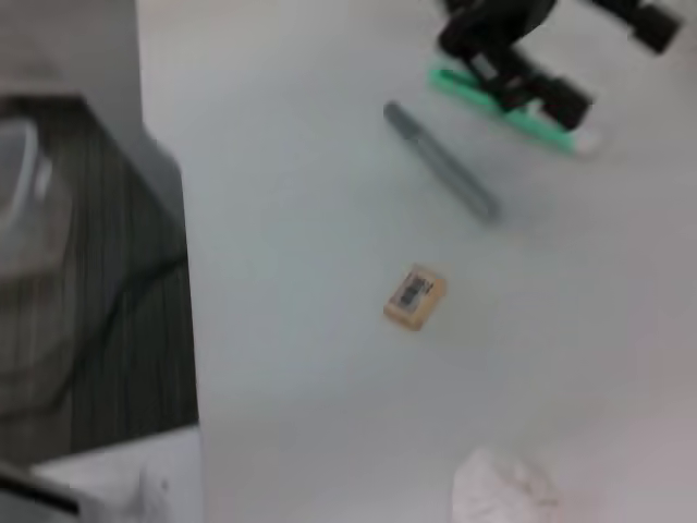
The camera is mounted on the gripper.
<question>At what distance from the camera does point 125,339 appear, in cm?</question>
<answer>Close to 139.3 centimeters.</answer>
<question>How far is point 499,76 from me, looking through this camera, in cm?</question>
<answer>About 31.9 centimeters.</answer>
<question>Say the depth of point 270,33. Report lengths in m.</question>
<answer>Approximately 0.539 meters.</answer>
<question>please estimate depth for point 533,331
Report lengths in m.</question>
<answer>0.356 meters, roughly.</answer>
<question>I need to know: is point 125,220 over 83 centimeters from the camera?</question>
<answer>Yes</answer>
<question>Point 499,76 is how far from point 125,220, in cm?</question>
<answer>Straight line: 139.9 centimeters.</answer>
